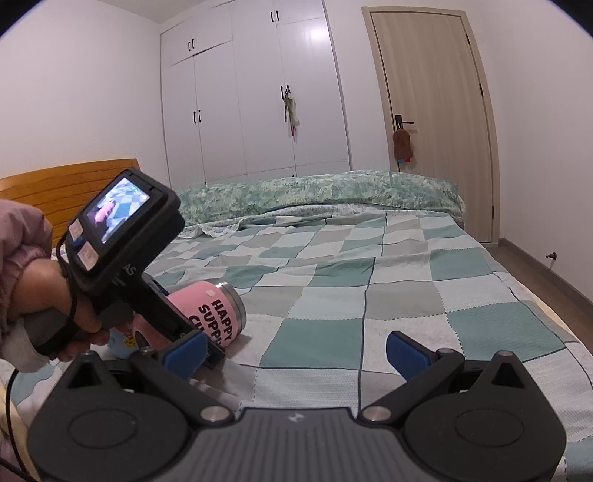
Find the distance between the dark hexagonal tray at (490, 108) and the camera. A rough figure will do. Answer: This image doesn't seem to have a dark hexagonal tray in it.
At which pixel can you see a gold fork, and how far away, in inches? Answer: I can't answer that: there isn't a gold fork in the photo.
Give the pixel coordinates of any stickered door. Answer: I can't spot any stickered door.
